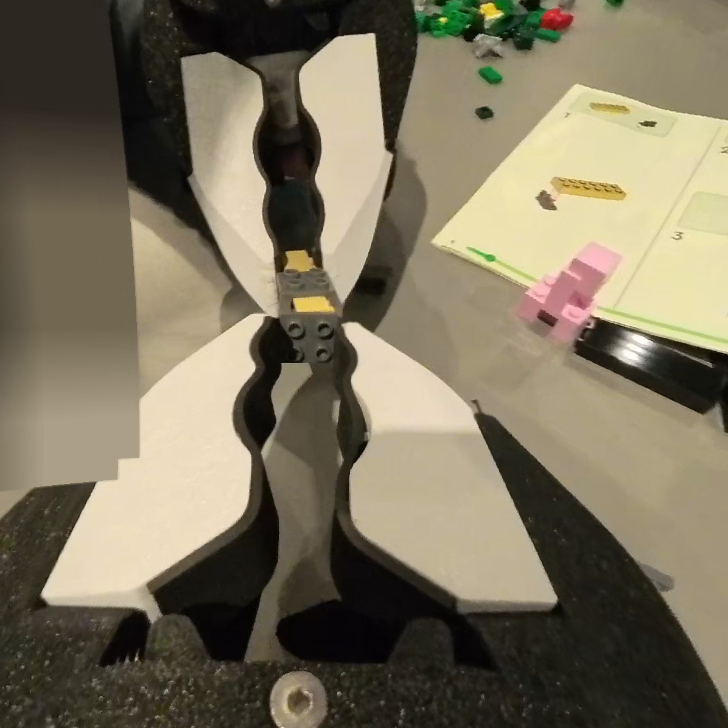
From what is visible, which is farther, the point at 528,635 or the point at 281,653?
the point at 281,653

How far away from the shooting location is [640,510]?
7.02 inches

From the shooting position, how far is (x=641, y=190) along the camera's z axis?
0.893 ft

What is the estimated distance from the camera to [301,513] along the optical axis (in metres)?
0.17

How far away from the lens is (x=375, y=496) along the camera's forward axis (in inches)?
3.06

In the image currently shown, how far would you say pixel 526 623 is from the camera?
6.4 cm

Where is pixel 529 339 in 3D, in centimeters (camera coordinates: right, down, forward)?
(6.7, -1.0, 21.6)

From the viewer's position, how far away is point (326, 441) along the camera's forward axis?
185 mm

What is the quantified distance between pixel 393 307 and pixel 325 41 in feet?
0.34

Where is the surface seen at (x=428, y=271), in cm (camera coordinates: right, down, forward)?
(2.8, -4.3, 23.6)

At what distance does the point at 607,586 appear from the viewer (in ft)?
0.23

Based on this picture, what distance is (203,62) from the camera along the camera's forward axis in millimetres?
158

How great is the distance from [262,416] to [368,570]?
0.04 m

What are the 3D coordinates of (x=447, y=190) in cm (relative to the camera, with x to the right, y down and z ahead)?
(4.1, -9.2, 27.0)

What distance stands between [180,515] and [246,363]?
41 mm

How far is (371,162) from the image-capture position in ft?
0.52

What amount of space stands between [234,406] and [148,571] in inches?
1.43

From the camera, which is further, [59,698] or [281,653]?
[281,653]

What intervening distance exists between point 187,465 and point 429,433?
43 mm

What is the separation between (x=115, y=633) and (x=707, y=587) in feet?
0.58
